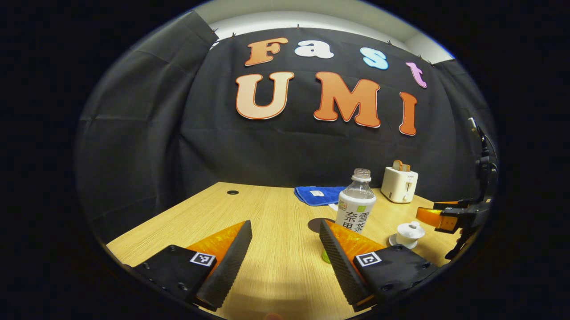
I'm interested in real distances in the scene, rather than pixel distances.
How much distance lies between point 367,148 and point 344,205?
60.6 cm

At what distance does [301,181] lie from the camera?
2.374 feet

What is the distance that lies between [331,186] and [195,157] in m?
0.778

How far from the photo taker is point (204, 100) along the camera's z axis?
652 millimetres

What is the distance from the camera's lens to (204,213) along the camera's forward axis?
375 millimetres

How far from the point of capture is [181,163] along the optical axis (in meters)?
0.691

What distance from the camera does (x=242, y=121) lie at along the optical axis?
68.1cm

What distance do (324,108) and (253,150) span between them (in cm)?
43.4

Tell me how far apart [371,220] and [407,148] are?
0.656m

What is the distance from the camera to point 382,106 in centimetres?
62.1

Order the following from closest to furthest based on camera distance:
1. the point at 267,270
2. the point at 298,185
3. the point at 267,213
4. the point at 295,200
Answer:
the point at 267,270 → the point at 267,213 → the point at 295,200 → the point at 298,185

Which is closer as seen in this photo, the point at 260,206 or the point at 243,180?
the point at 260,206

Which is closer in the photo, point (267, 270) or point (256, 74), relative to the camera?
point (267, 270)

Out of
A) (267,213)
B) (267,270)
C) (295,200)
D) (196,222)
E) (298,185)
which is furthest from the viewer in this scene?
(298,185)

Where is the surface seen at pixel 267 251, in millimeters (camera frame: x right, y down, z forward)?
(-39, 210, 245)

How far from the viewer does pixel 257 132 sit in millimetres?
688

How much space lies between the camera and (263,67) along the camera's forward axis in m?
0.625

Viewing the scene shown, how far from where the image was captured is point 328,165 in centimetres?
69.9

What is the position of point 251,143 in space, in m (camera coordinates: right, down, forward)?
(-0.176, -0.116, 0.699)

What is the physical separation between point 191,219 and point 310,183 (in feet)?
1.882

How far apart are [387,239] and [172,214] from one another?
0.608 metres

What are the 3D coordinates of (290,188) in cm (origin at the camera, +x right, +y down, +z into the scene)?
(2.0, 14.7, 73.5)

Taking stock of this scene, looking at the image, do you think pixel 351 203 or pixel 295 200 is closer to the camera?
pixel 351 203
